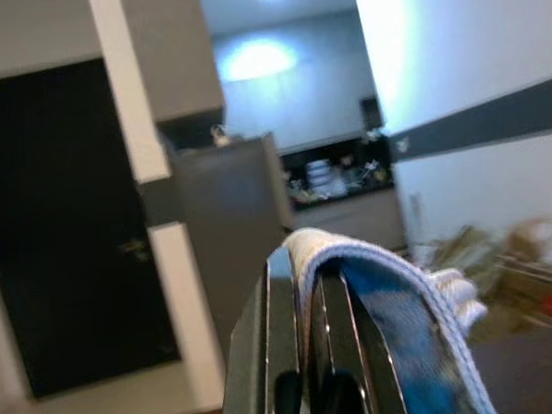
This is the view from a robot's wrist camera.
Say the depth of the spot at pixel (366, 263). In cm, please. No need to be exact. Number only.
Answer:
9
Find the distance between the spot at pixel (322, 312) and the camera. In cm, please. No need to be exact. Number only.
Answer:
8
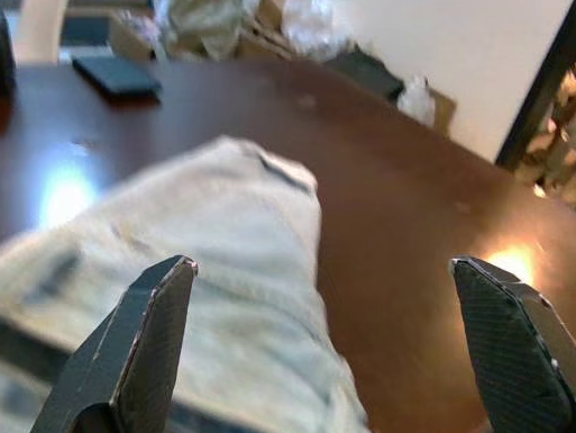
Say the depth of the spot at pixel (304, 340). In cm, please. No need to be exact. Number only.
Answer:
23
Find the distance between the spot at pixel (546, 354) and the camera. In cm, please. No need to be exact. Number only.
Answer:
8
